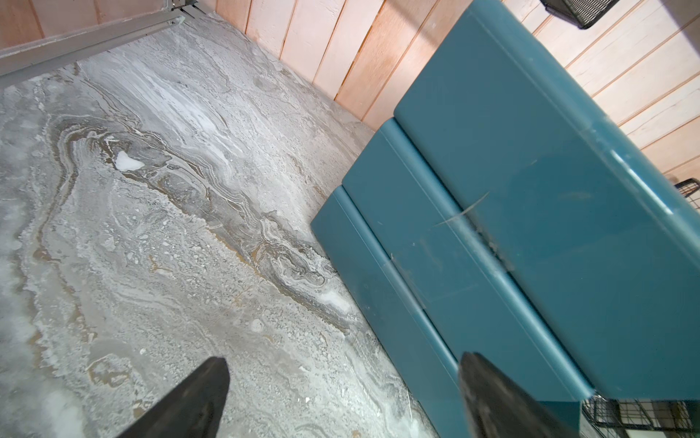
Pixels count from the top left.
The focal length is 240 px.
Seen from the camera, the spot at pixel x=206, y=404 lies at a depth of 8.2 cm.
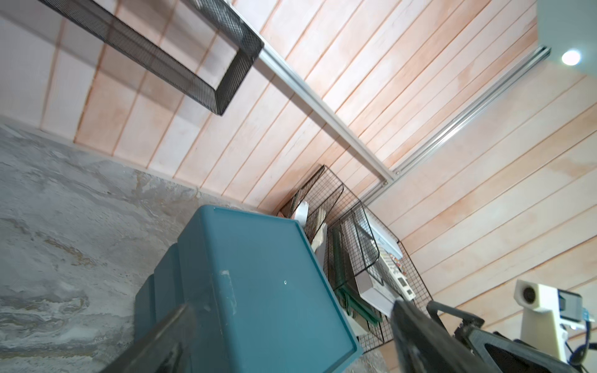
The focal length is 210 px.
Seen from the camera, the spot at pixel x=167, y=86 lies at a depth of 44.0 cm.
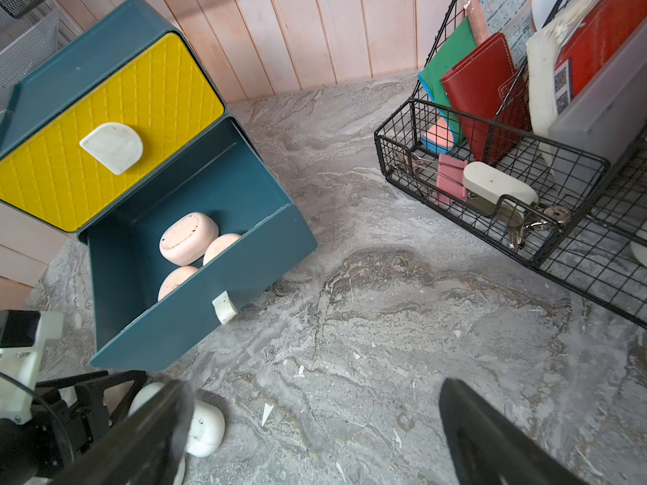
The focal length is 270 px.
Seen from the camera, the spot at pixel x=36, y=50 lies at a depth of 46.6 cm.
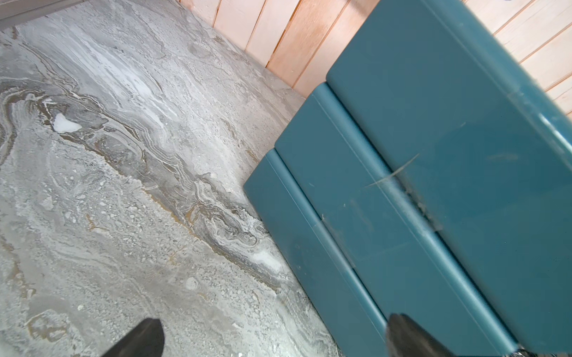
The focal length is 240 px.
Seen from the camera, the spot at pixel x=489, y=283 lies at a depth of 13.9 cm.
